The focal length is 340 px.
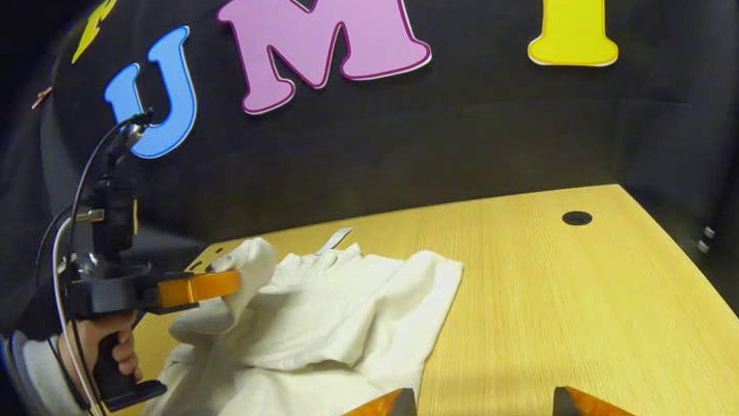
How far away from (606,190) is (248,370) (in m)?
0.767

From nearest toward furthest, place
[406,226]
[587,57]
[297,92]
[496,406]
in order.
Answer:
[496,406] → [587,57] → [297,92] → [406,226]

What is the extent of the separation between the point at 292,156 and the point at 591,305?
0.619 m

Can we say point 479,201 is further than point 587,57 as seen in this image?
Yes

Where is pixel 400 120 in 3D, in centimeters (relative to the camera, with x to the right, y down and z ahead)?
(4.8, -18.1, 59.6)

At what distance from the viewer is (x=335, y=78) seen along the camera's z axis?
1.821 feet

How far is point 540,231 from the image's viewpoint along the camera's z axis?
0.510 meters

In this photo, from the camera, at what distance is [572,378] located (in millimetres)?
239

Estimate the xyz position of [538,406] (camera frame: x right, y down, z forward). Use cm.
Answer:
(14.4, 20.9, 22.6)

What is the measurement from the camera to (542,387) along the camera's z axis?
24.4 centimetres

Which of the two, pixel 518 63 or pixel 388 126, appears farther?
pixel 388 126

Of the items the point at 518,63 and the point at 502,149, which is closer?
the point at 518,63

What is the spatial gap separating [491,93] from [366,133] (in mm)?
242

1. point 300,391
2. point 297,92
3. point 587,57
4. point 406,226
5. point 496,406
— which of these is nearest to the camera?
point 496,406

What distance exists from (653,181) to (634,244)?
0.858 ft

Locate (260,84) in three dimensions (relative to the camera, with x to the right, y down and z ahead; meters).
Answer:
(-0.225, -0.265, 0.575)

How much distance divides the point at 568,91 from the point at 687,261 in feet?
1.276

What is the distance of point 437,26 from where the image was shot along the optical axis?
0.465m

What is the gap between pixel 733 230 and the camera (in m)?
0.363

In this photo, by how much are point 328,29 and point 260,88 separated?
175 mm

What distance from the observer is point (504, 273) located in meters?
0.441

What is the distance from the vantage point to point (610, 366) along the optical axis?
229 mm

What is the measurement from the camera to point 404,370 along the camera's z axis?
0.320m
